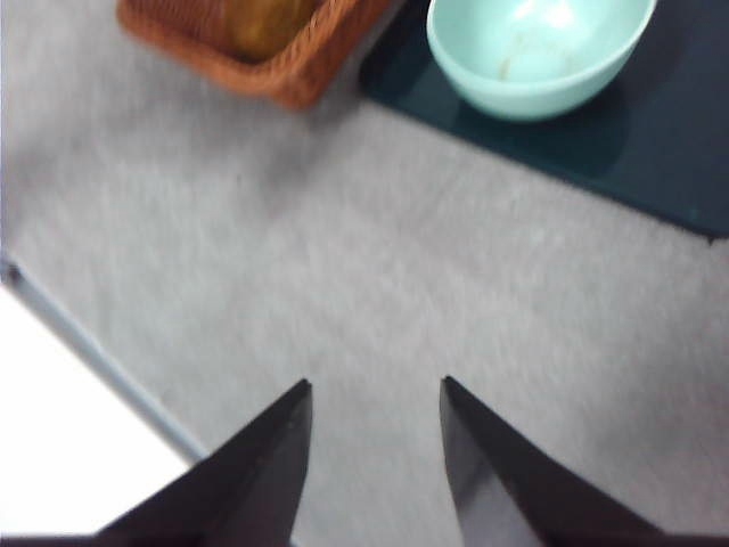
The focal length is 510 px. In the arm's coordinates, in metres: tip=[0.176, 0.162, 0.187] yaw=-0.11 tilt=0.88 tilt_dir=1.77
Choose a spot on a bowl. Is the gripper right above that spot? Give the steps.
Bowl: pixel (522, 59)
Where the gripper would land: (484, 465)
Offset right in the image ≈ 0.049 m
Offset up in the image ≈ 0.246 m
Image right, in the arm's axes = (cos(yaw), sin(yaw)) = (cos(-0.11), sin(-0.11)) = (0.994, -0.110)
Image up, in the arm's axes = (-sin(yaw), cos(yaw)) = (0.110, 0.994)
Move = offset right · image right + offset up · image up = 0.049 · (0.994, -0.110) + 0.246 · (0.110, 0.994) = (0.076, 0.239) m
Target = tip + move = (0.176, 0.162) + (0.076, 0.239) = (0.252, 0.401) m
Length of the move = √(0.076² + 0.239²) = 0.251 m
Lined up (within 0.02 m)? 0.251 ≥ 0.02, so no
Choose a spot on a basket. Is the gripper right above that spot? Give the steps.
Basket: pixel (153, 22)
Where the gripper would land: (484, 465)
Offset right in the image ≈ -0.221 m
Offset up in the image ≈ 0.332 m
Image right, in the arm's axes = (cos(yaw), sin(yaw)) = (cos(-0.11), sin(-0.11)) = (0.994, -0.110)
Image up, in the arm's axes = (-sin(yaw), cos(yaw)) = (0.110, 0.994)
Move = offset right · image right + offset up · image up = -0.221 · (0.994, -0.110) + 0.332 · (0.110, 0.994) = (-0.183, 0.354) m
Target = tip + move = (0.176, 0.162) + (-0.183, 0.354) = (-0.007, 0.516) m
Length of the move = √((-0.183)² + 0.354²) = 0.399 m
Lined up (within 0.02 m)? 0.399 ≥ 0.02, so no
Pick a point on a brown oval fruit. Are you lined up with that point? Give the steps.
Brown oval fruit: pixel (262, 27)
Where the gripper would land: (484, 465)
Offset right in the image ≈ -0.126 m
Offset up in the image ≈ 0.302 m
Image right, in the arm's axes = (cos(yaw), sin(yaw)) = (cos(-0.11), sin(-0.11)) = (0.994, -0.110)
Image up, in the arm's axes = (-sin(yaw), cos(yaw)) = (0.110, 0.994)
Move = offset right · image right + offset up · image up = -0.126 · (0.994, -0.110) + 0.302 · (0.110, 0.994) = (-0.092, 0.314) m
Target = tip + move = (0.176, 0.162) + (-0.092, 0.314) = (0.084, 0.476) m
Length of the move = √((-0.092)² + 0.314²) = 0.327 m
Lined up (within 0.02 m)? 0.327 ≥ 0.02, so no
